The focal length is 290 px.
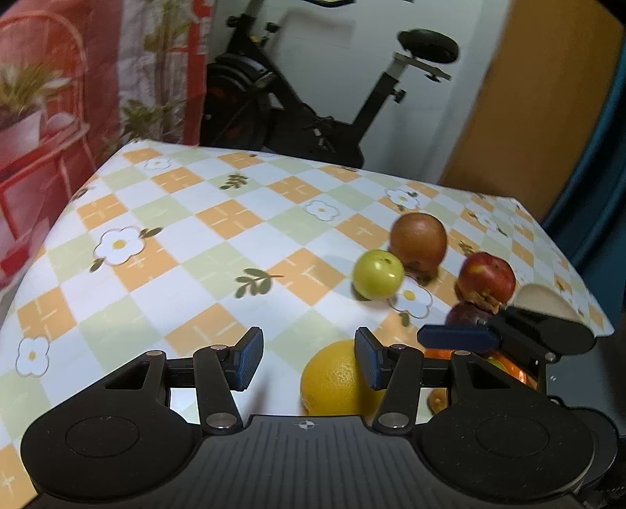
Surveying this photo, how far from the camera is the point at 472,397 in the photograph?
0.204ft

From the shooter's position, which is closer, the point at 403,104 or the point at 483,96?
the point at 483,96

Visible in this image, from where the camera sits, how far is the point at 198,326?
0.208 metres

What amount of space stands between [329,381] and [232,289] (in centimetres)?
12.7

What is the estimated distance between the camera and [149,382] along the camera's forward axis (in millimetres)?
72

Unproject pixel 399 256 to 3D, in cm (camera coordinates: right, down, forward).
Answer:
(9.4, -0.9, 29.1)

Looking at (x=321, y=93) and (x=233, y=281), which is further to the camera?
(x=321, y=93)

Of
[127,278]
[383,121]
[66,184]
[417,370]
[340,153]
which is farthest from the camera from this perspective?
[383,121]

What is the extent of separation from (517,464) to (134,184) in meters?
0.405

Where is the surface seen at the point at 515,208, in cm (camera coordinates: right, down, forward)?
(48.5, -13.1, 55.0)

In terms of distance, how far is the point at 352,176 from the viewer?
0.439 metres

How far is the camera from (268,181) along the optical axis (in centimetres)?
37.5

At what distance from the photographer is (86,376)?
6.01 inches

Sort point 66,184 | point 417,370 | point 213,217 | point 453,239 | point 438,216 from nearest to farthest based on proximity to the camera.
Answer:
point 417,370 → point 213,217 → point 453,239 → point 438,216 → point 66,184

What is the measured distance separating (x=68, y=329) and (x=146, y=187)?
206 mm

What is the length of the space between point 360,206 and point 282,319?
0.683 ft

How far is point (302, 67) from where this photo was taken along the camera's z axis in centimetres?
106.8

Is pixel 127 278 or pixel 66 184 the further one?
pixel 66 184

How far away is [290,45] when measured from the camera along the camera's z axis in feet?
3.331

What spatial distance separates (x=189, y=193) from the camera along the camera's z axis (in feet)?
1.052

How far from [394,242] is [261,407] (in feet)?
0.663

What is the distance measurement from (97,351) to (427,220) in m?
0.317

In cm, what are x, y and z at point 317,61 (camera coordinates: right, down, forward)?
(4.1, -86.9, 103.3)
